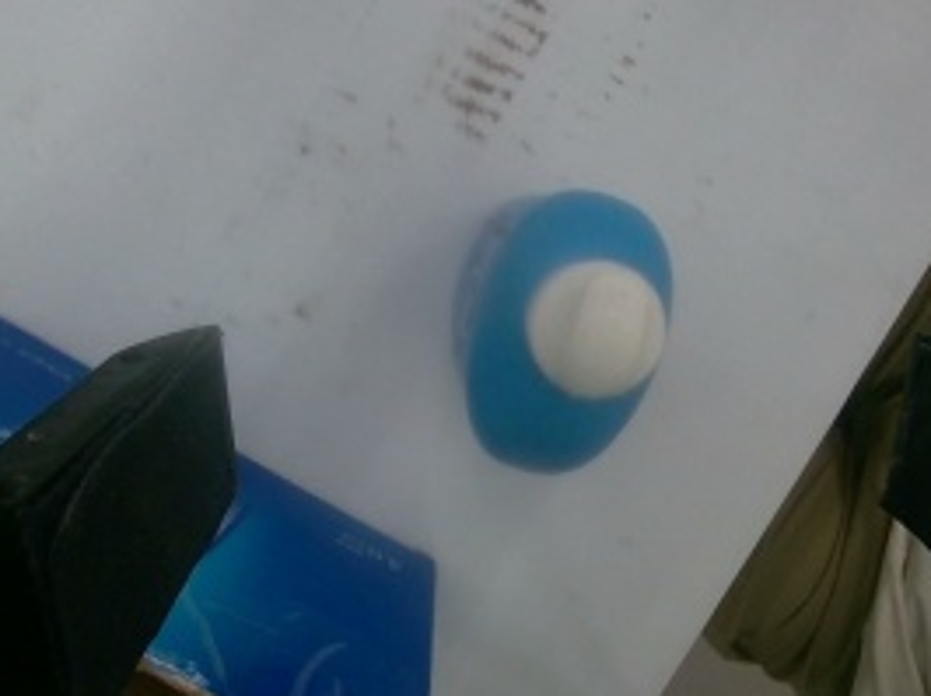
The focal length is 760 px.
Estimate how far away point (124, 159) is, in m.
0.35
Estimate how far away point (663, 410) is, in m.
0.38
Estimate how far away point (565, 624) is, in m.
0.39
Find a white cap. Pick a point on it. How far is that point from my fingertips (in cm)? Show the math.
Where the fingertips would meet: pixel (548, 358), depth ≈ 11.4 cm
White cap: pixel (600, 323), depth ≈ 17.4 cm
Forward = object depth - fingertip depth = 17.4 - 11.4 = 6.0 cm
Right of the fingertips ≈ 1.7 cm
Down from the fingertips ≈ -0.4 cm
Total distance = sqrt(forward^2 + right^2 + down^2) = sqrt(6.0^2 + 1.7^2 + (-0.4)^2) = 6.2 cm
